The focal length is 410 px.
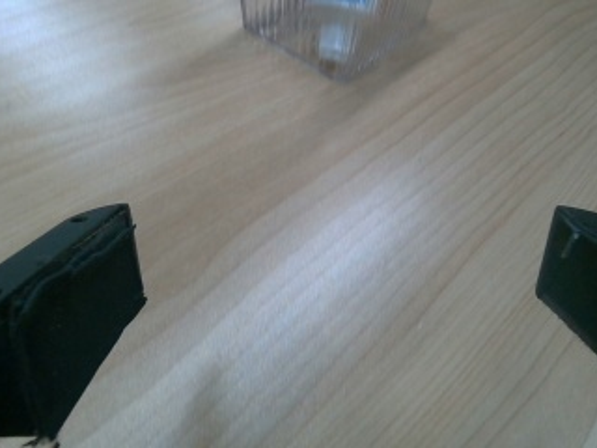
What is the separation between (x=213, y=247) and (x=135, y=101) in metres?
0.099

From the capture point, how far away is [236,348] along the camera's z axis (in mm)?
147

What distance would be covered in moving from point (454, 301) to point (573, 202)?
3.43 inches

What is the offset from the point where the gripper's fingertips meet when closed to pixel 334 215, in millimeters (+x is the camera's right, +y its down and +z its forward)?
(2, -6, 69)

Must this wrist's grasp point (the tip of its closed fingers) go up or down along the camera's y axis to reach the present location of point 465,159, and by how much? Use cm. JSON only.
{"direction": "up", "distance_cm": 3.5}

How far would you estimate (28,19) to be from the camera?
24.6 cm

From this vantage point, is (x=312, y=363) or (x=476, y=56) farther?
(x=476, y=56)

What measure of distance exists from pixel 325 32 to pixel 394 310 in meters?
0.146

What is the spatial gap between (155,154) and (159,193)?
23 millimetres

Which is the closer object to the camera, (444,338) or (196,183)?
(444,338)

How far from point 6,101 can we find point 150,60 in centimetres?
7.4

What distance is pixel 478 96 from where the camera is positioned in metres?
0.228

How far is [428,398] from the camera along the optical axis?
140 millimetres

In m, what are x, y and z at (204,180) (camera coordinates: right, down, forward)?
(-0.043, -0.020, 0.187)

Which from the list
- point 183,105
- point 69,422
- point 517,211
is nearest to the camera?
point 69,422

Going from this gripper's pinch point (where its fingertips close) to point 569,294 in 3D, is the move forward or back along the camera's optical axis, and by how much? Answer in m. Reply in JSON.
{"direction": "back", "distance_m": 0.035}

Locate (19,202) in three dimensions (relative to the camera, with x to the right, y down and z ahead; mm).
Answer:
(-119, -9, 176)

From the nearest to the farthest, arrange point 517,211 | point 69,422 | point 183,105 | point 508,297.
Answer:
point 69,422 → point 508,297 → point 517,211 → point 183,105

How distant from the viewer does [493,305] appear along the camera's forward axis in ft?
0.523

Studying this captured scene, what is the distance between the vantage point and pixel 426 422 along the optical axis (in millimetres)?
136

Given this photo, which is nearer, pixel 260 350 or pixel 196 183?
pixel 260 350

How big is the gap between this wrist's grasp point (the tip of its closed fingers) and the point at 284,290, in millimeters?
58

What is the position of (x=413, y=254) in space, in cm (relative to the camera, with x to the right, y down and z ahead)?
(4.9, 1.3, 17.1)

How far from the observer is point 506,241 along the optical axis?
0.577 feet

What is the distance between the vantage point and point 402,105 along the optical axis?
22.1 cm

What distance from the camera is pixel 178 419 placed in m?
0.134

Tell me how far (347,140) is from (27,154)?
152 mm
